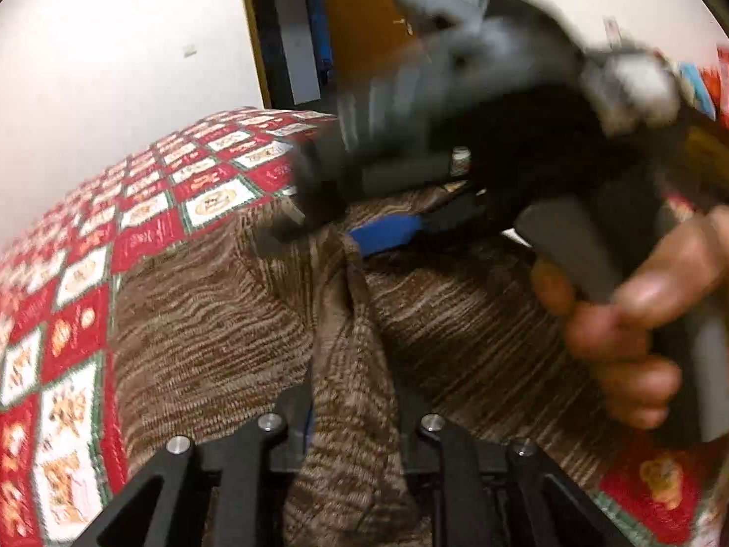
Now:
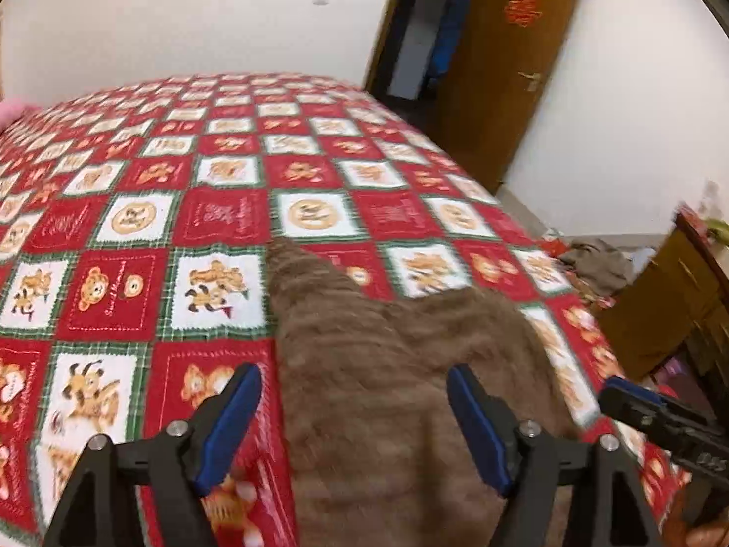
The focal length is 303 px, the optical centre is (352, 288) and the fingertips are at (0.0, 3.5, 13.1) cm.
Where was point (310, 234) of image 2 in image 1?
[214, 214]
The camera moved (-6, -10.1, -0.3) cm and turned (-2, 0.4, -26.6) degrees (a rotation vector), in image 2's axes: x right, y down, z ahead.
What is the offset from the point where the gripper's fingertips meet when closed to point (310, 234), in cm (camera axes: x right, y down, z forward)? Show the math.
Same point in image 1: (214, 214)
Lens distortion: too large to triangulate
Depth by eye ≈ 31.1 cm
Right of the camera ≈ -4.4 cm
Down from the camera ≈ -5.7 cm
Offset = (right, down, depth) - fingertips = (-4.4, -5.7, 31.1) - (0.0, 3.5, 13.1) = (-4.4, -9.2, 18.0) cm
Between the fingers? no
